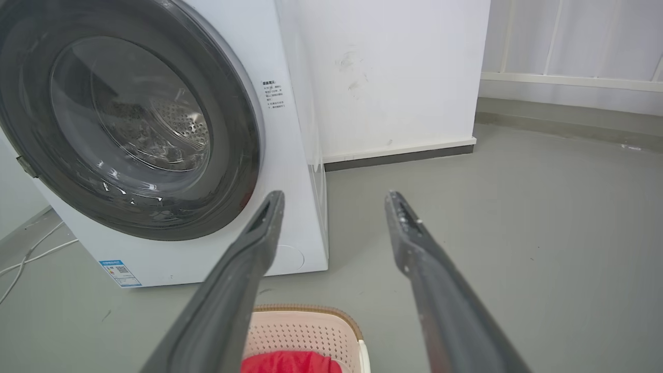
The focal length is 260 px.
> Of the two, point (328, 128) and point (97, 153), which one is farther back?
Point (328, 128)
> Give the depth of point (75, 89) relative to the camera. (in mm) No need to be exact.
473 millimetres
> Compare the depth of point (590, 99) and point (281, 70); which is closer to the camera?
Point (281, 70)
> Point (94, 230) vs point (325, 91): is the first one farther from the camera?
Nope
